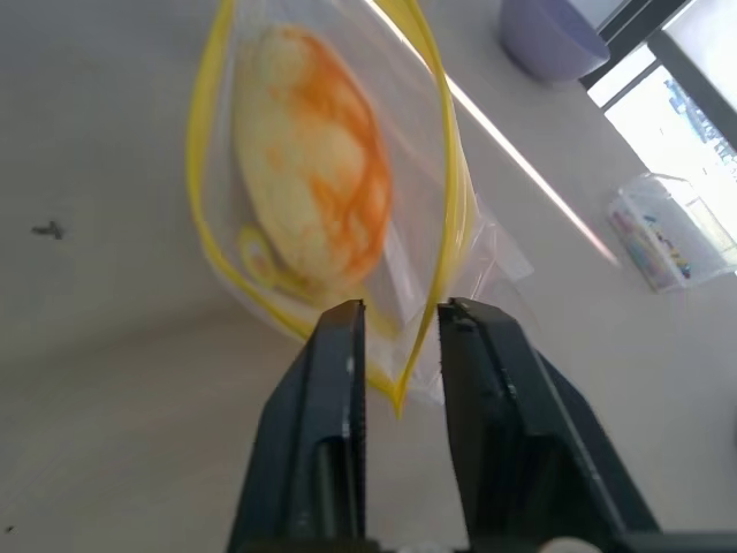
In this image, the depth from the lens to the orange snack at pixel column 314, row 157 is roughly 13.7 cm.
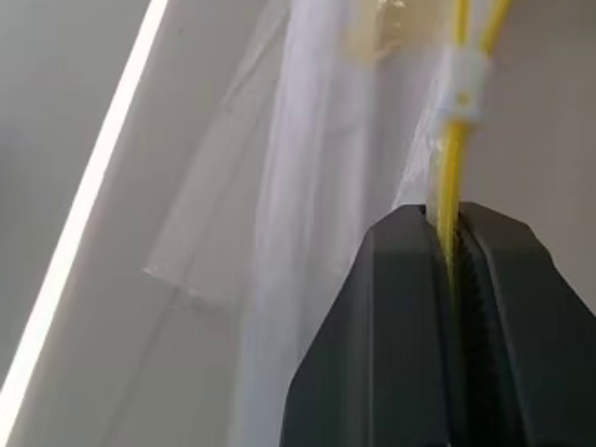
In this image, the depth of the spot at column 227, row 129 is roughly 27.0 cm.
